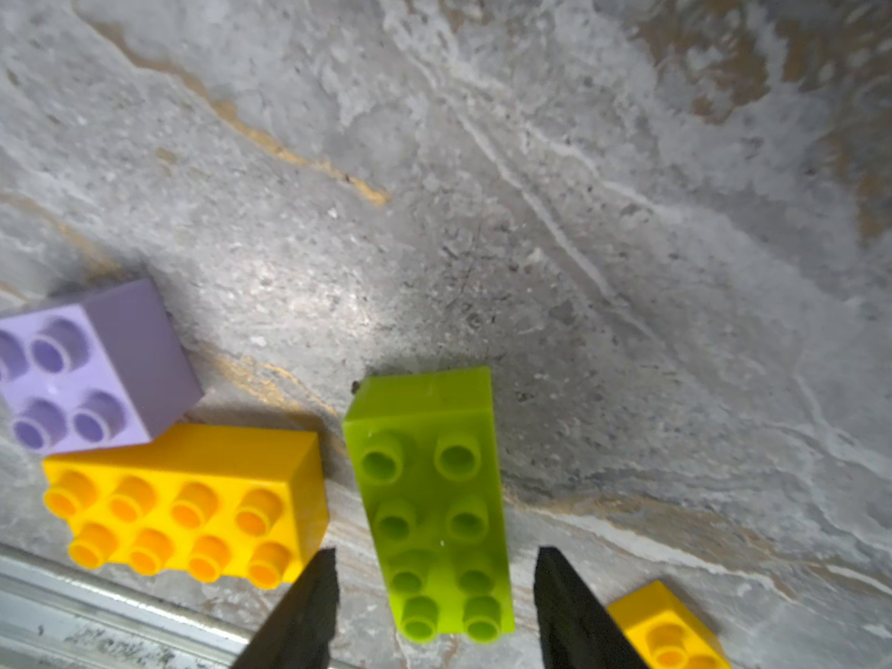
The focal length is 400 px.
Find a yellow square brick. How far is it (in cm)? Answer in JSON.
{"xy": [207, 503], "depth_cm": 9.5}
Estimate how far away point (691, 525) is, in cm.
10.9
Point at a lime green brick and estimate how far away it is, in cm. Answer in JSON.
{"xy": [420, 419], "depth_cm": 8.0}
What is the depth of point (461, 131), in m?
0.079
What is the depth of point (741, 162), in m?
0.077
